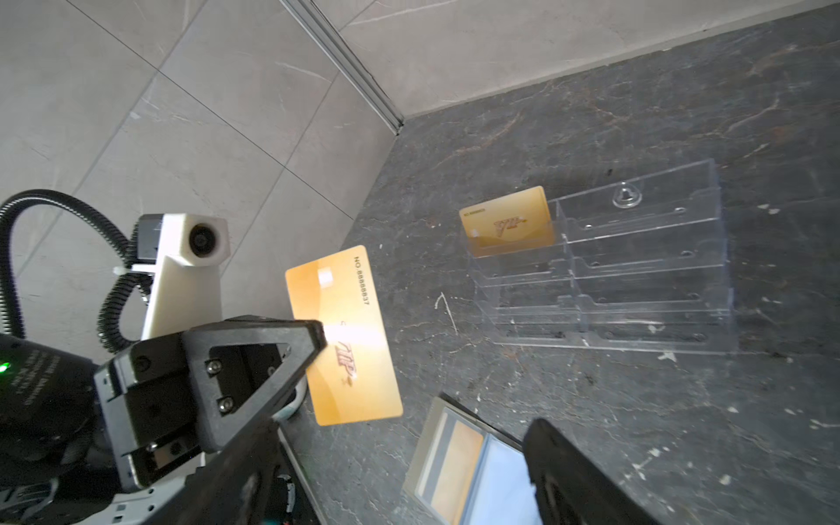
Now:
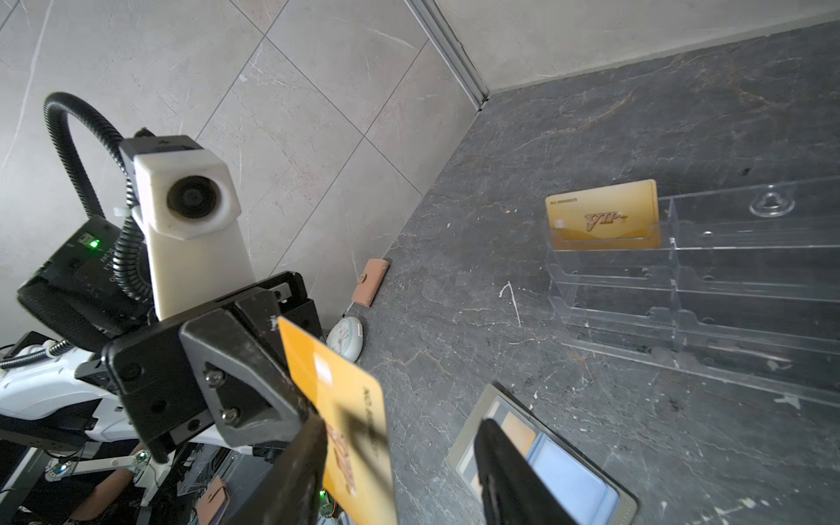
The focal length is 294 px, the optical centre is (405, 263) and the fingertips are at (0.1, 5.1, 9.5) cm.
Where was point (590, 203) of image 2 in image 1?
[496, 212]
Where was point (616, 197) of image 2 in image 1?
[515, 204]
